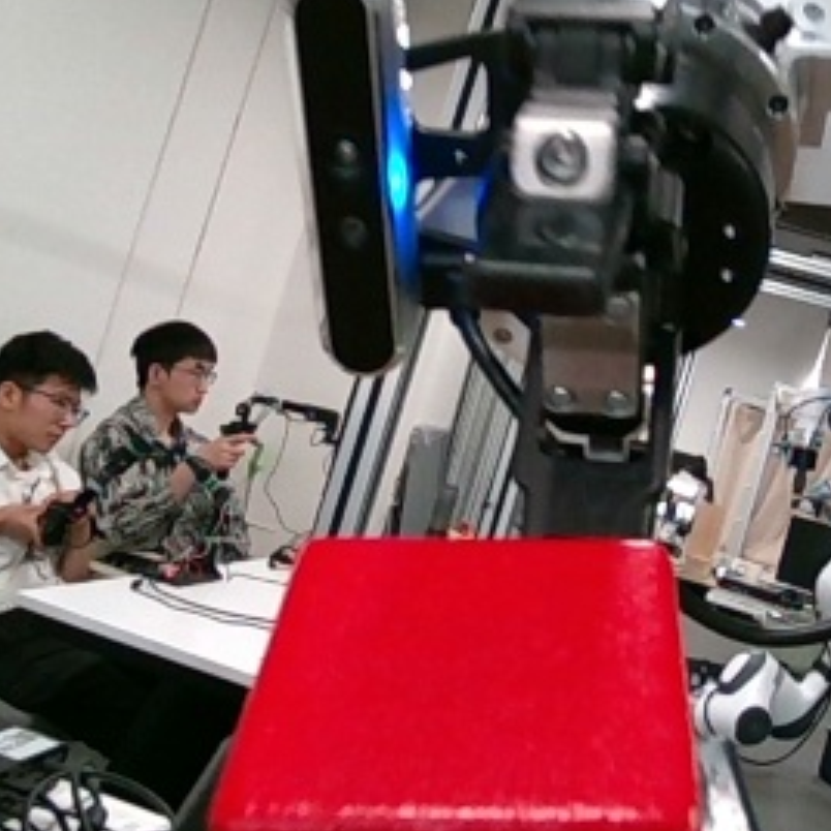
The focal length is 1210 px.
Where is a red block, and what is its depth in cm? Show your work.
Pixel: (457, 810)
Opposite edges: (215, 807), (696, 807)
Size in the image = 696 - 215 = 481 px
Physical size ≈ 4.5 cm
Distance from the camera = focal length · physical size / size in the image = 1210 · 4.5 / 481 = 11.3 cm
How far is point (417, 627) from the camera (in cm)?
13.3
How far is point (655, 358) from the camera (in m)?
0.346
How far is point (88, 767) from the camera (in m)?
1.152
